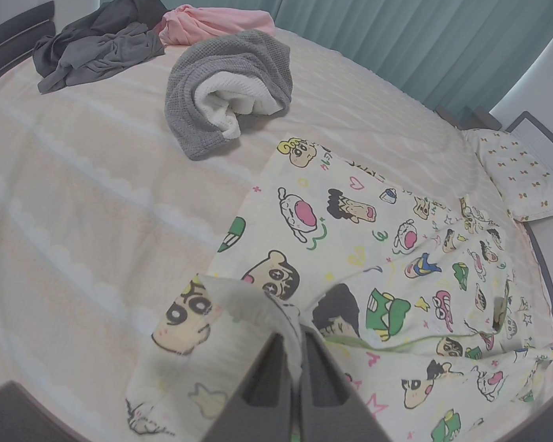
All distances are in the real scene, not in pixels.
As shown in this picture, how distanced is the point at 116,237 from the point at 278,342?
13.9 cm

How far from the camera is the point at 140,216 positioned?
5.83 inches

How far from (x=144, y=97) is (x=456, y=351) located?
470mm

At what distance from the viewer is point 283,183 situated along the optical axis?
207 millimetres

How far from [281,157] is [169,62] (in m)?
0.322

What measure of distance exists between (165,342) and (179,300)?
0.029 metres

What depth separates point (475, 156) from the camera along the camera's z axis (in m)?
0.700

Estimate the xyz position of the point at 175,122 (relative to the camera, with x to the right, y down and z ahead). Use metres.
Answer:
(-0.106, -0.102, 0.189)

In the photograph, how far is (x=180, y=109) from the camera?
0.184 metres

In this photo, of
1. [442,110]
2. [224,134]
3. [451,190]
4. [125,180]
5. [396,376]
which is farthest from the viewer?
[442,110]

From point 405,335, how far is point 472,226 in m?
0.330

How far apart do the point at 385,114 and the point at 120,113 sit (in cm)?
58.9

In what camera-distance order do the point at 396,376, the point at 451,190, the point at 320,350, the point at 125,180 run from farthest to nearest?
the point at 451,190
the point at 125,180
the point at 396,376
the point at 320,350

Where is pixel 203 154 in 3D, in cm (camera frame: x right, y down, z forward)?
(-7.7, -7.0, 20.5)

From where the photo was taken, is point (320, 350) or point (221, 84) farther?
point (221, 84)

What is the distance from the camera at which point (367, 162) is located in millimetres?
283

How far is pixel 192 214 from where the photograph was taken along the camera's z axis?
165mm

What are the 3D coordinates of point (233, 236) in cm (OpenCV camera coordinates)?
(-3.4, 1.2, 16.2)

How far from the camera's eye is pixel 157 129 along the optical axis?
203mm

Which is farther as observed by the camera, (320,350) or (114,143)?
(114,143)

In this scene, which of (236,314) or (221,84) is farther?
(221,84)

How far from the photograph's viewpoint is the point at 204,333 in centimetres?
11.0

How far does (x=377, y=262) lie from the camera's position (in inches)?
7.26
